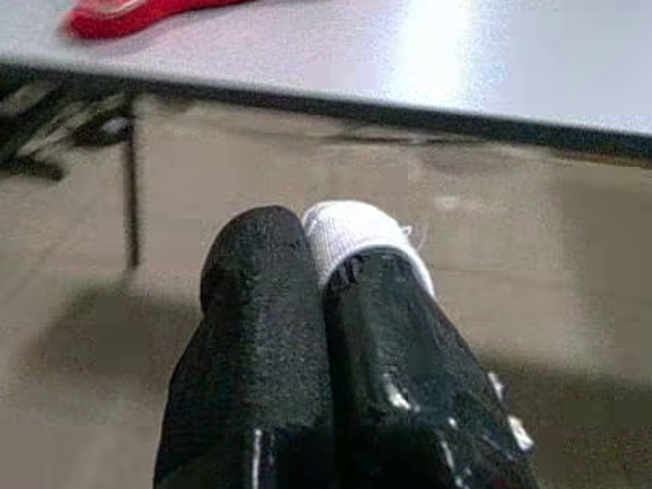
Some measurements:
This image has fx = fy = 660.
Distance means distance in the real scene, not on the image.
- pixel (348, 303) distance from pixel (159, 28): 42 centimetres.
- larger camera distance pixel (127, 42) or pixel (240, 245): Pixel (127, 42).
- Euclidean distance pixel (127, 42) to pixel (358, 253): 39 centimetres.
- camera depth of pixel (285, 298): 7 centimetres.
